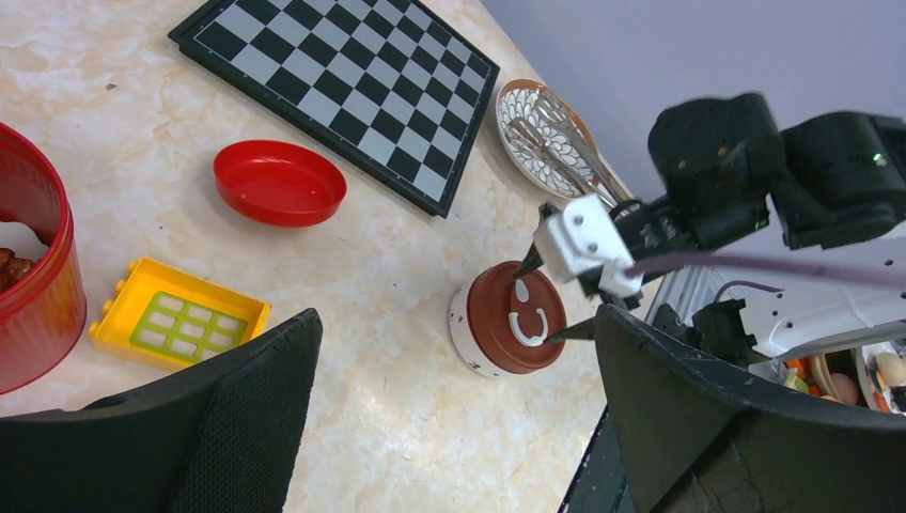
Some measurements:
Would lifting the food at (11, 266) straight up in the picture leave it on the left side of the image?
yes
If the red bowl-shaped lid at (281, 184) were pushed straight toward the food at (11, 266), which way would it move from the camera's view, right or left?
left
In the camera image, does the red bowl-shaped lid at (281, 184) fail to be on the gripper's left?
no
Cropping slivers off the image's upper edge, which object is lost sooner, the red bowl-shaped lid at (281, 184) or the food at (11, 266)?
the red bowl-shaped lid
